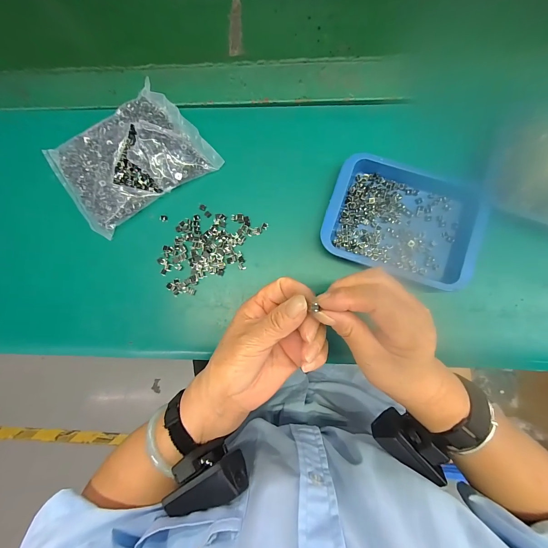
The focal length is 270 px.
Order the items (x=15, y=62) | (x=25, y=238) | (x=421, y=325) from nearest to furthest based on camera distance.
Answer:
(x=421, y=325) < (x=15, y=62) < (x=25, y=238)

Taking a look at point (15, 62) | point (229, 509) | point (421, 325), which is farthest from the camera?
point (15, 62)

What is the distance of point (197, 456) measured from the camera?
0.724ft

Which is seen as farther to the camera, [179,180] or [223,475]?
[179,180]

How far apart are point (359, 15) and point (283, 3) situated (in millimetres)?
98

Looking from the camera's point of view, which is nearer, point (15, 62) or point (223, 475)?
point (223, 475)

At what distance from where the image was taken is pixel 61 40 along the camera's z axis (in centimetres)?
61.3

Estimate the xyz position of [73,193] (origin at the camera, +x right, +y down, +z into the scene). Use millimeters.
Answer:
(-237, -95, 325)

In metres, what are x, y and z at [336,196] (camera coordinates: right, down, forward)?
(0.067, -0.083, 0.298)

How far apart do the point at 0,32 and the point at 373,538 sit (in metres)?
0.864

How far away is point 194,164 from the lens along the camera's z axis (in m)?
0.321

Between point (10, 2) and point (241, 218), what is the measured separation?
2.130ft

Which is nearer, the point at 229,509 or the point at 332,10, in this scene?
the point at 229,509

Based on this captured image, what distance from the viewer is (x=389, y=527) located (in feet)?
0.609

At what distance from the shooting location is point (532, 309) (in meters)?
0.290

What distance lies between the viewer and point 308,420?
0.364 meters

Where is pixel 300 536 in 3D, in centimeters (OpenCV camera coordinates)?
(1.7, 16.6, 17.4)

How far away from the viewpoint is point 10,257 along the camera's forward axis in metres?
0.962

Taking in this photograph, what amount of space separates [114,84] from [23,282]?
105.7 centimetres

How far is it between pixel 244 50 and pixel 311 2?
0.105 meters

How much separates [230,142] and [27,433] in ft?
4.752

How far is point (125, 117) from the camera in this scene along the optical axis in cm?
31.7

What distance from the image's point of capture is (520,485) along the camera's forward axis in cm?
22.7
